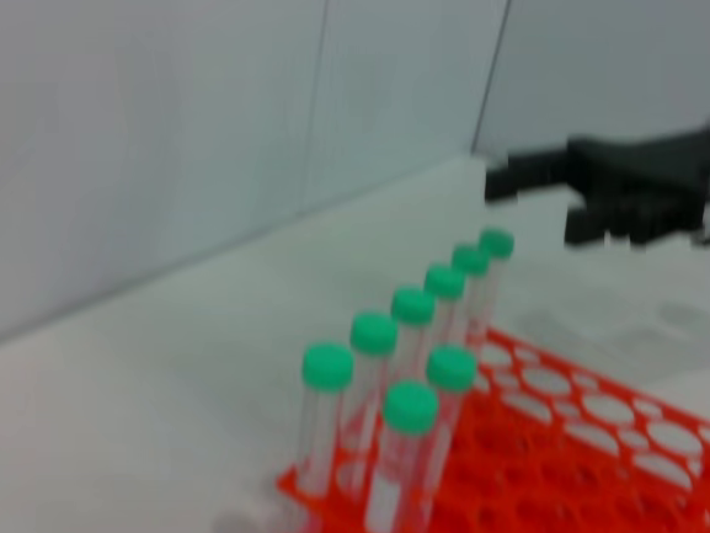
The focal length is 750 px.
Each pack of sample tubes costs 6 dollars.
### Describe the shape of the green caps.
The green caps are short, round cylinders.

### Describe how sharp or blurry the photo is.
Blurry and out of focus

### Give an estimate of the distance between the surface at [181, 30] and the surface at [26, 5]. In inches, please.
4.6

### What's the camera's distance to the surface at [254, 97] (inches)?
23.4

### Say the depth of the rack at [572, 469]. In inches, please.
15.2

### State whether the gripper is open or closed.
The gripper looks open, with a gap between its black fingers.

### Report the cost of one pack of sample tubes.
6 dollars

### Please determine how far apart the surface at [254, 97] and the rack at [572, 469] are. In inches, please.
14.5

